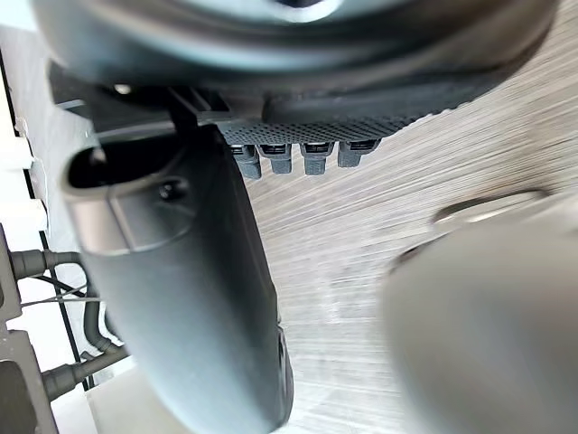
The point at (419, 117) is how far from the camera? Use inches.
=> The point at (419, 117) sits about 2.8in away.
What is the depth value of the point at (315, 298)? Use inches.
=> Around 32.7in.
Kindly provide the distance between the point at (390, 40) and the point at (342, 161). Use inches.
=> I get 3.6in.
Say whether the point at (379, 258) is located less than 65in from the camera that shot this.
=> yes
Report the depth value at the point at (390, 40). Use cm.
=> Around 4.5cm.
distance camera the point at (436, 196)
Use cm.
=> I'd say 58.6cm.
